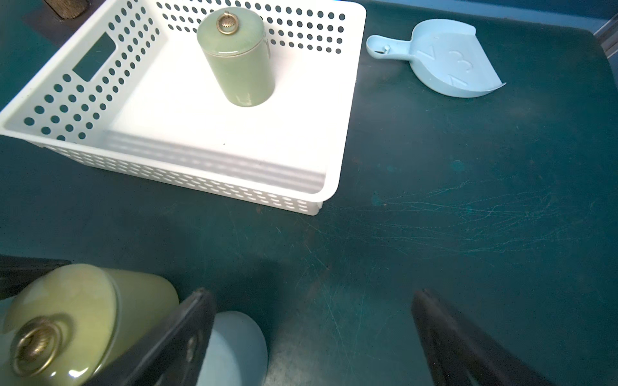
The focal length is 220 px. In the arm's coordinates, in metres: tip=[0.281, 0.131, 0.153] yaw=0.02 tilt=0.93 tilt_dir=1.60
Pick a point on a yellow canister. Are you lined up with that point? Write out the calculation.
Yellow canister: pixel (87, 310)
Where the gripper would land, going straight down: (314, 304)
Gap right in the picture ≈ -0.148 m
Gap up in the picture ≈ -0.005 m
Picture right, in the arm's axes = (cos(yaw), sin(yaw)) = (cos(0.02), sin(0.02)) = (1.000, 0.020)
Picture up, in the arm's axes = (-sin(yaw), cos(yaw)) = (-0.020, 1.000)
Move = gap right · picture right + gap up · picture up = -0.148 · (1.000, 0.020) + (-0.005) · (-0.020, 1.000) = (-0.148, -0.008) m
Goal = tip + move = (0.281, 0.131) + (-0.148, -0.008) = (0.133, 0.123) m
Length of the move = √((-0.148)² + (-0.008)²) = 0.148 m
Lined up (within 0.02 m)? 0.148 ≥ 0.02, so no
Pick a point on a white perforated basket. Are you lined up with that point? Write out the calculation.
White perforated basket: pixel (149, 121)
Where the gripper would land, going straight down: (314, 304)
Gap right in the picture ≈ -0.238 m
Gap up in the picture ≈ 0.213 m
Picture right, in the arm's axes = (cos(yaw), sin(yaw)) = (cos(0.02), sin(0.02)) = (1.000, 0.020)
Picture up, in the arm's axes = (-sin(yaw), cos(yaw)) = (-0.020, 1.000)
Move = gap right · picture right + gap up · picture up = -0.238 · (1.000, 0.020) + 0.213 · (-0.020, 1.000) = (-0.242, 0.208) m
Goal = tip + move = (0.281, 0.131) + (-0.242, 0.208) = (0.039, 0.339) m
Length of the move = √((-0.242)² + 0.208²) = 0.319 m
Lined up (within 0.02 m)? 0.319 ≥ 0.02, so no
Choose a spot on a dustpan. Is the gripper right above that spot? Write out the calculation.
Dustpan: pixel (443, 51)
Where the gripper would land, going straight down: (314, 304)
Gap right in the picture ≈ 0.212 m
Gap up in the picture ≈ 0.349 m
Picture right, in the arm's axes = (cos(yaw), sin(yaw)) = (cos(0.02), sin(0.02)) = (1.000, 0.020)
Picture up, in the arm's axes = (-sin(yaw), cos(yaw)) = (-0.020, 1.000)
Move = gap right · picture right + gap up · picture up = 0.212 · (1.000, 0.020) + 0.349 · (-0.020, 1.000) = (0.205, 0.353) m
Goal = tip + move = (0.281, 0.131) + (0.205, 0.353) = (0.486, 0.484) m
Length of the move = √(0.205² + 0.353²) = 0.408 m
Lined up (within 0.02 m)? 0.408 ≥ 0.02, so no
